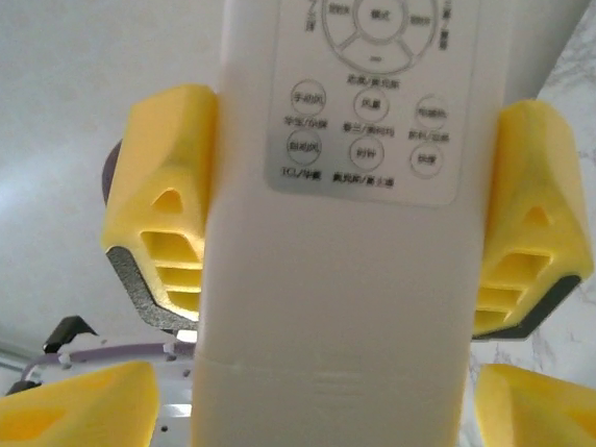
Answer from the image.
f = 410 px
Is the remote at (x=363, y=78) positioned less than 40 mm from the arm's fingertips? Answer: No.
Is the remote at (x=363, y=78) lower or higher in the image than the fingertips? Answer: Higher.
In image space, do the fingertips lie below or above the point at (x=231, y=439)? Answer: Above.
